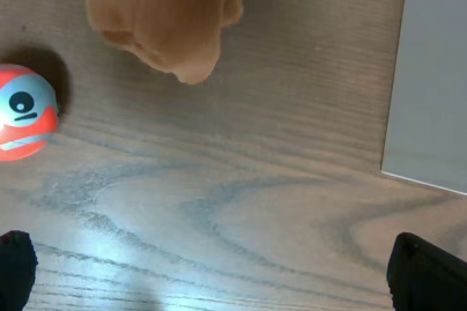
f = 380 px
1. Exchanging the brown plush toy located at [163, 1] with the round red-and-blue toy located at [4, 112], does the round red-and-blue toy located at [4, 112] travel toward the image's right or left side?
right
2. If the brown plush toy located at [163, 1] rolls and bumps the round red-and-blue toy located at [4, 112], does the round red-and-blue toy located at [4, 112] get pushed right or left as the camera sees it?
left
3. Which side of the photo, bottom or top, should a crop start from so that the round red-and-blue toy located at [4, 112] disappears before the brown plush toy located at [163, 1]?
bottom
